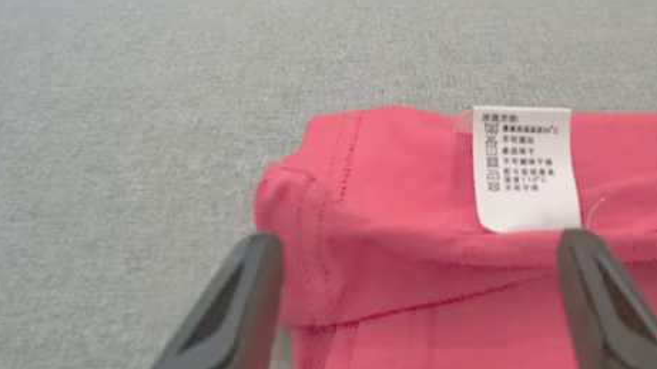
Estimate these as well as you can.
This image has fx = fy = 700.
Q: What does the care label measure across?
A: Around 2.6 cm.
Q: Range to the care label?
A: Around 18.1 cm.
